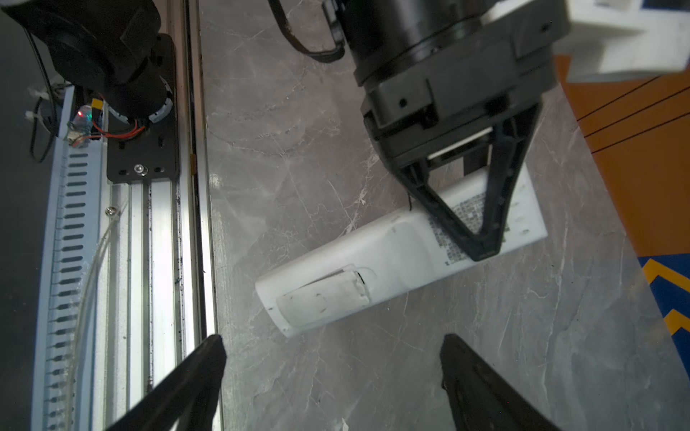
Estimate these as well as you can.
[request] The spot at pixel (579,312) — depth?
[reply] approx. 0.380 m
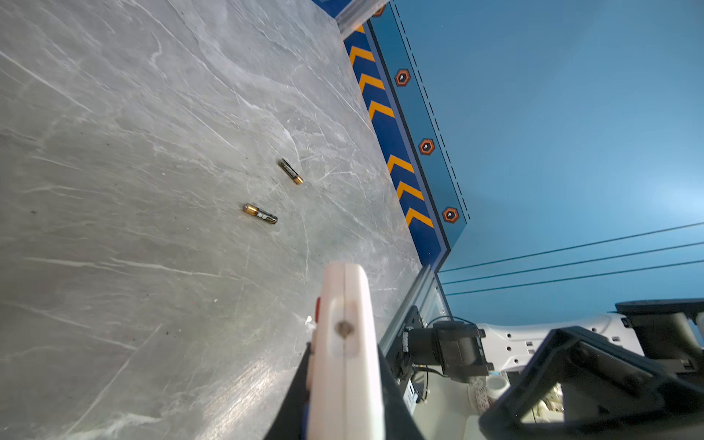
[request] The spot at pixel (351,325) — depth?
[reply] approx. 0.065 m
